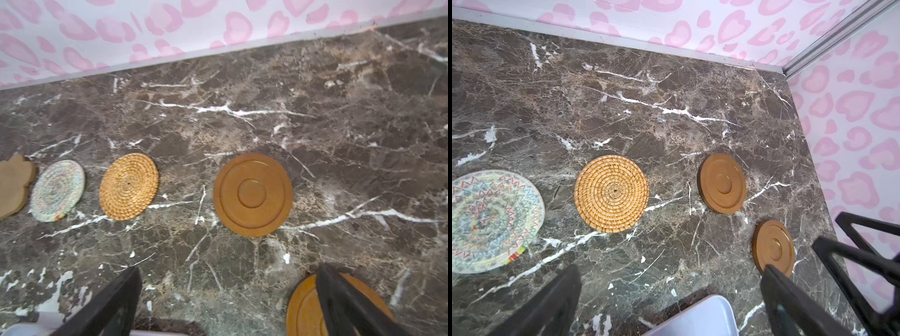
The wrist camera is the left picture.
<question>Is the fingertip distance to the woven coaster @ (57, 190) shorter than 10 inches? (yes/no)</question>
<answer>No</answer>
